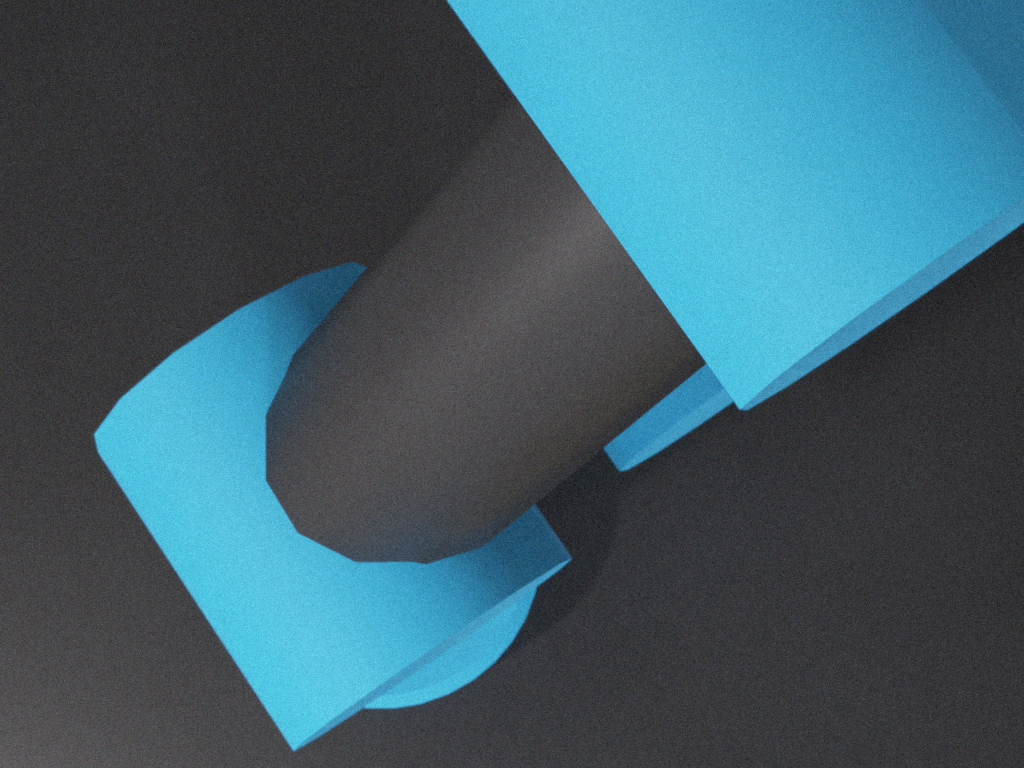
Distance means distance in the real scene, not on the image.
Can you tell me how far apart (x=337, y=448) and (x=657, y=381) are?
70 mm

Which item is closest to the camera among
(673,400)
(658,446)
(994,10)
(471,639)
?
(994,10)

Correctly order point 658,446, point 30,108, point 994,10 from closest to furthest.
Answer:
1. point 994,10
2. point 658,446
3. point 30,108

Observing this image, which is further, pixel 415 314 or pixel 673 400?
pixel 673 400

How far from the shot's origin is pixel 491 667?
0.565m

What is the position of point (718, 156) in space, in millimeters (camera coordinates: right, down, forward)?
(28, -31, 240)

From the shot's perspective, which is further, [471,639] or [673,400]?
[471,639]

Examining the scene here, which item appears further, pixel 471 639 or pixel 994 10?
pixel 471 639

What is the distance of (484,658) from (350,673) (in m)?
0.180

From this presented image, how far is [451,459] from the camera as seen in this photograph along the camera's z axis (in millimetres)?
322

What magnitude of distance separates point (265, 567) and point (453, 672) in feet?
0.592

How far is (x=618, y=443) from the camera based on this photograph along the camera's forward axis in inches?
17.23

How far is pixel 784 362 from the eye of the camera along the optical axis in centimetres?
24.5

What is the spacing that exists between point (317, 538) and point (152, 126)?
279mm

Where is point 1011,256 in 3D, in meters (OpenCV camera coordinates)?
(0.168, -0.043, 0.586)

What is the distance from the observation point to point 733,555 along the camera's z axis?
1.873 ft

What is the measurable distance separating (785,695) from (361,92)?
24.6 cm

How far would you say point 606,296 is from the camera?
28.0cm

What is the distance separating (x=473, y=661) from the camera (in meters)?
0.531

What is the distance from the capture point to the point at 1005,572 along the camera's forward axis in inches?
22.43

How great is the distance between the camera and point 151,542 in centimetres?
57.2

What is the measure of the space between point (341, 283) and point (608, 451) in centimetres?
10.0

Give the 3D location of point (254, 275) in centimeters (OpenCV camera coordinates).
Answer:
(-8.6, -3.6, 58.6)
